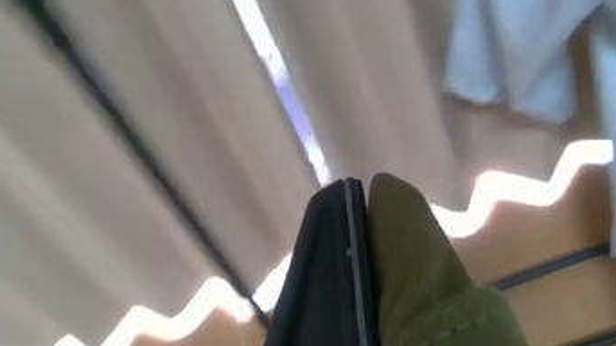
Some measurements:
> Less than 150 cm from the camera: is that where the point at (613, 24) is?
yep
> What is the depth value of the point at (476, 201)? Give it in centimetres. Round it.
118 cm
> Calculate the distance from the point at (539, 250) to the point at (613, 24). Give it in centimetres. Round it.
55 cm
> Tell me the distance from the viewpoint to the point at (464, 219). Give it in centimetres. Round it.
117 cm
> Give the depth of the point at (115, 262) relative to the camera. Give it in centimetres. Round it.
113 cm
